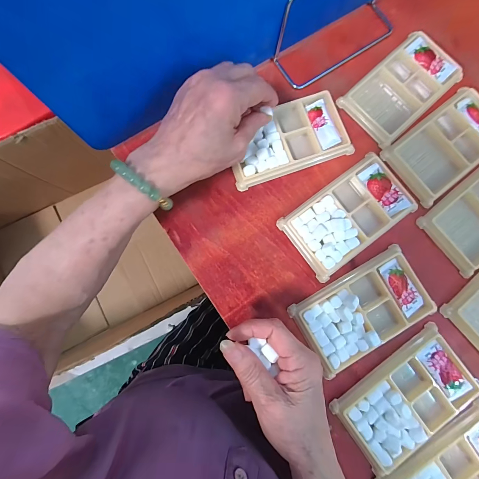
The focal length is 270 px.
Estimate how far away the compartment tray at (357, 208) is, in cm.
28.7
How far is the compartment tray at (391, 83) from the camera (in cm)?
30.9
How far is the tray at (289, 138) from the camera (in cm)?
29.8
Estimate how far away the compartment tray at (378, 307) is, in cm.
27.2
